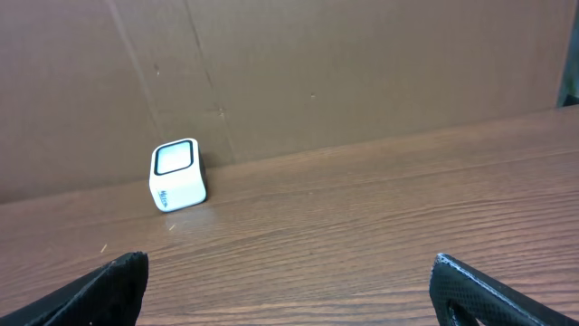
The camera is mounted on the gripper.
Of the surface at 303,312 and the surface at 42,253, which lies nearer to the camera?
Options: the surface at 303,312 | the surface at 42,253
=> the surface at 303,312
how far away is the surface at 454,13 from the camera in this shot
Options: 420.9 cm | 210.7 cm | 52.8 cm | 105.5 cm
=> 52.8 cm
At what distance from the camera does the surface at 269,179 appear?
Options: 56.3 cm | 116.7 cm
=> 56.3 cm
Next: depth of the surface at 192,232 minus depth of the surface at 535,244.
Options: 14.7 cm | 8.4 cm
=> 14.7 cm
Tell me how far it is between the surface at 42,253 and the surface at 303,312.
Options: 23.3 cm | 47.5 cm
=> 47.5 cm
